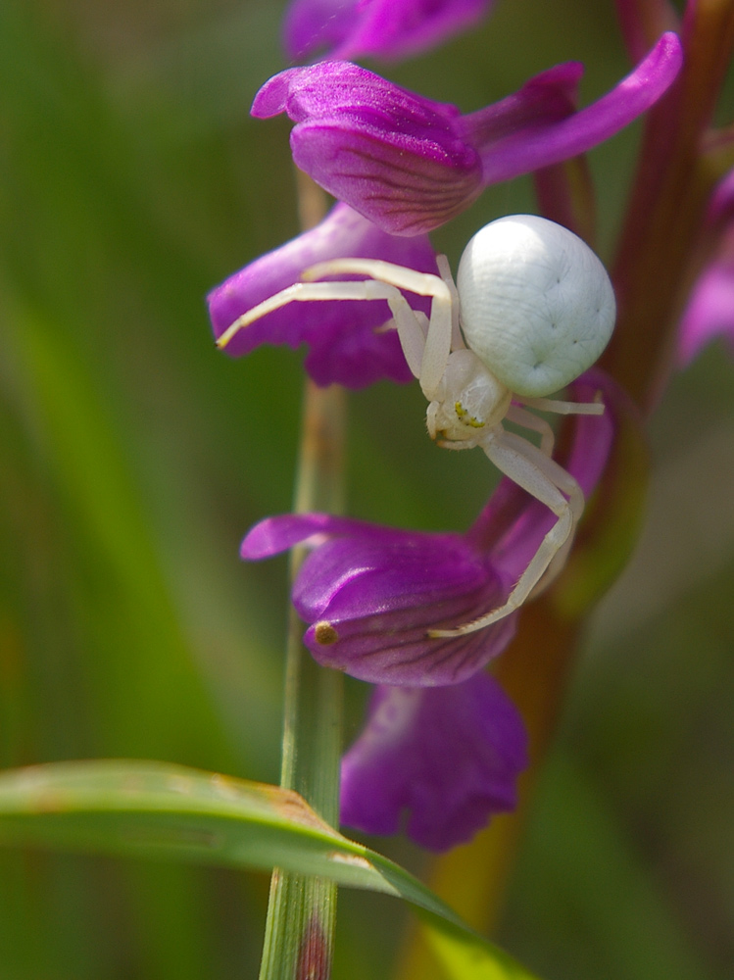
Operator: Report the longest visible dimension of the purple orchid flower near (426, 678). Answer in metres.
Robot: 0.021
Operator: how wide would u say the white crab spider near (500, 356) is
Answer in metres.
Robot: 0.016
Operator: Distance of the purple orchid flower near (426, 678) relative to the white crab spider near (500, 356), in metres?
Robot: 0.013
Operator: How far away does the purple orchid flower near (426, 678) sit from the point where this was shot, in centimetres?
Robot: 6.5
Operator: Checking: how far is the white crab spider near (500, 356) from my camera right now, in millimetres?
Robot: 67
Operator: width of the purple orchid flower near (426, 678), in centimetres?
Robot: 1.1
